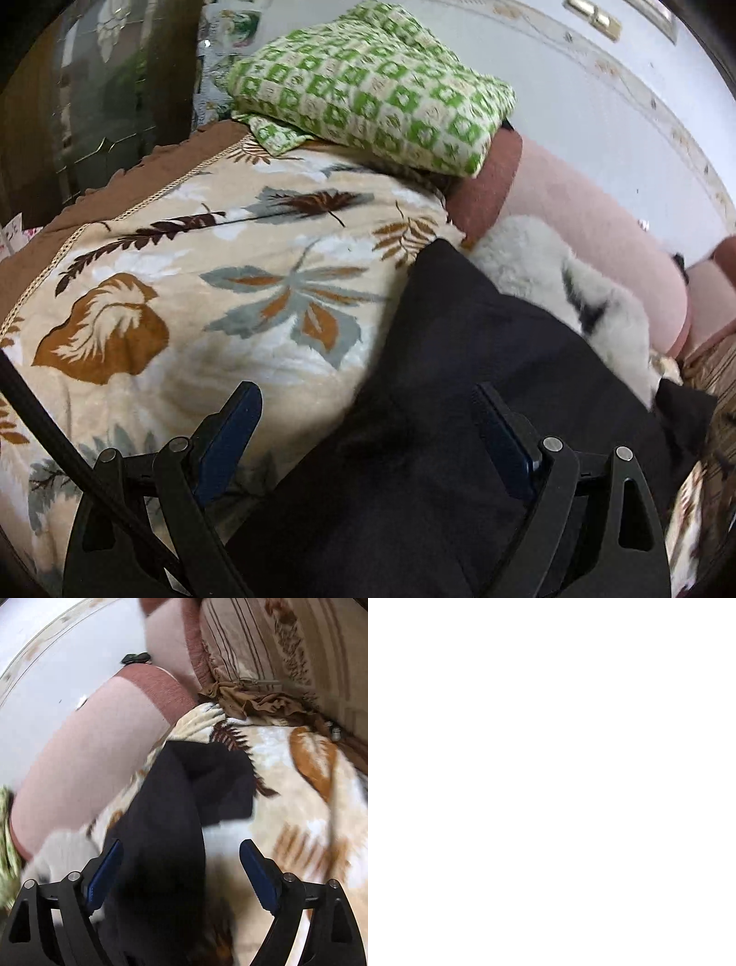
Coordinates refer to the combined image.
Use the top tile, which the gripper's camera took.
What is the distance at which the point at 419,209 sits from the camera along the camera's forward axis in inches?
16.48

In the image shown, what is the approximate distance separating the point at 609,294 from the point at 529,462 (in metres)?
0.413

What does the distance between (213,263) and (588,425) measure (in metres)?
0.346

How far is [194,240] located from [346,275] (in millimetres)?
172

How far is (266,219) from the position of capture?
0.312 metres

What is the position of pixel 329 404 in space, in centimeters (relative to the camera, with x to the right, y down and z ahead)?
(-2.4, 6.5, 18.0)

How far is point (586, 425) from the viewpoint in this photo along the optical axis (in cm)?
14.0

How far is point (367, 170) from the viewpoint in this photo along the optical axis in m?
0.444

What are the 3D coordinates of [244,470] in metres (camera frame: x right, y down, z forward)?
(-0.071, 0.095, 0.134)

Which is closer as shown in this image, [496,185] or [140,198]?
[140,198]

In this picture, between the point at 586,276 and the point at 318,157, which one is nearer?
the point at 586,276

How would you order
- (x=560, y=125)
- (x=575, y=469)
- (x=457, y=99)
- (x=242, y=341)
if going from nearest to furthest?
(x=575, y=469) → (x=242, y=341) → (x=457, y=99) → (x=560, y=125)

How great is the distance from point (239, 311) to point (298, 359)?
6.8cm

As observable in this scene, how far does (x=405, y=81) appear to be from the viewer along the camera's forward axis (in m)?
0.311

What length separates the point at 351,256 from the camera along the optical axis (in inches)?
12.09

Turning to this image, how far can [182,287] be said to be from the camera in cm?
21.0

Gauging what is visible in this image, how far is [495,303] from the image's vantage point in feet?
0.724

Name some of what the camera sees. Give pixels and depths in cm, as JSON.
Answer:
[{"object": "leaf-patterned blanket", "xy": [185, 299], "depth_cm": 20.3}, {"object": "large black garment", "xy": [452, 344], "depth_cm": 19.4}, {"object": "green checked cushion", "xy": [368, 79], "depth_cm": 32.1}, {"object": "pink bolster", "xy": [598, 240], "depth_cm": 39.6}]
